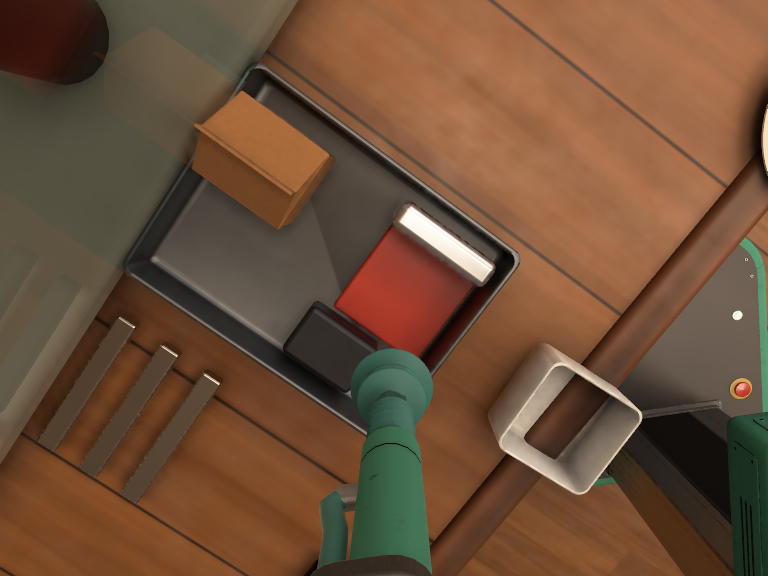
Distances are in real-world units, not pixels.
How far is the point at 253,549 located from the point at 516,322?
33.9 cm

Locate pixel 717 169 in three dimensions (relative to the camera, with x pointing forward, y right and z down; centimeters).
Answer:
(48.9, 28.5, -10.1)

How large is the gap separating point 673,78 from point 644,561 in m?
1.565

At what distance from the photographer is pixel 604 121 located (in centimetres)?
48.3

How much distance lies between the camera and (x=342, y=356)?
1.602 feet

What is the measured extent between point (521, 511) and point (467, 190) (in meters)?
1.343

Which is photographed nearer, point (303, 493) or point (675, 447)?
point (303, 493)

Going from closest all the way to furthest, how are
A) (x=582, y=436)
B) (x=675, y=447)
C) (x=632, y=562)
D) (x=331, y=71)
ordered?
1. (x=331, y=71)
2. (x=582, y=436)
3. (x=675, y=447)
4. (x=632, y=562)

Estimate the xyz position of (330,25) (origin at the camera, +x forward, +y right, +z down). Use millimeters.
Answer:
(471, -44, -216)

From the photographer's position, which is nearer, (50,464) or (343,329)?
(343,329)

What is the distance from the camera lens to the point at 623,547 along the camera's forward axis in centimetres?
161.1

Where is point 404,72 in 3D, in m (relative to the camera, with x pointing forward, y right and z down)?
(0.477, 0.017, -0.180)

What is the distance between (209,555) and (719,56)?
2.117 ft

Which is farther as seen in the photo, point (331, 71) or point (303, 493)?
point (303, 493)

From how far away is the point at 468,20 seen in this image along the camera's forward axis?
46.9 cm

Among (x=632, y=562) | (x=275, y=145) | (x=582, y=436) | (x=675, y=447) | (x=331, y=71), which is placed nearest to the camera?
(x=275, y=145)

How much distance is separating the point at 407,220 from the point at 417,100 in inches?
4.57

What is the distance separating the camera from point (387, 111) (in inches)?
19.03

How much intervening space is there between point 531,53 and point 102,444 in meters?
0.514

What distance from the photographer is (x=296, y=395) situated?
0.532m

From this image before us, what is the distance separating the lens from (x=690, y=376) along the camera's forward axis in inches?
48.88

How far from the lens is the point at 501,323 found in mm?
517

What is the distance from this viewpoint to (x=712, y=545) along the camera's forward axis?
833 millimetres
